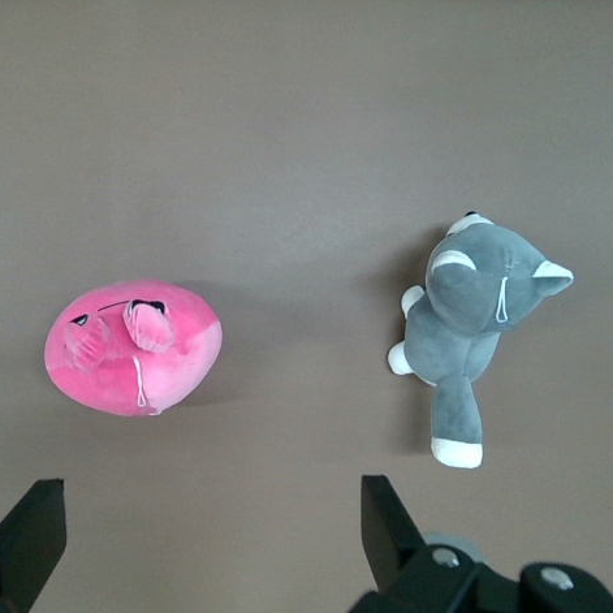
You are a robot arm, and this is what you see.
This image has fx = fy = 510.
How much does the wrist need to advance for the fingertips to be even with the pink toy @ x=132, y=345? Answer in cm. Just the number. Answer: 31.0
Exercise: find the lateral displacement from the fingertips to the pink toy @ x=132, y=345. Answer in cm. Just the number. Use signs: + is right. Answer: -9.3
